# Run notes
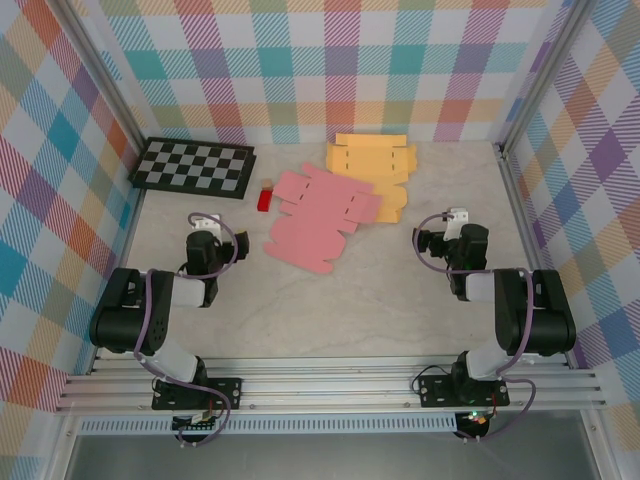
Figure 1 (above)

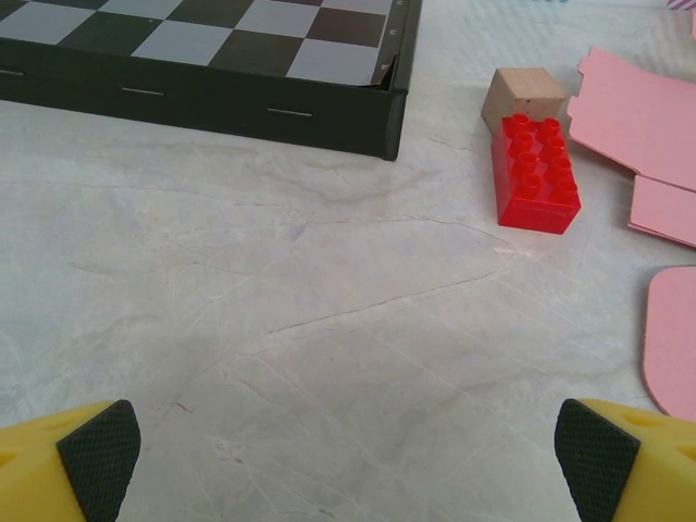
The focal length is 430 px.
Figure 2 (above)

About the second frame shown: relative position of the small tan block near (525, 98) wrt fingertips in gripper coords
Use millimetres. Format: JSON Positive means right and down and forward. {"right_mm": 96, "down_mm": -52, "forward_mm": 170}
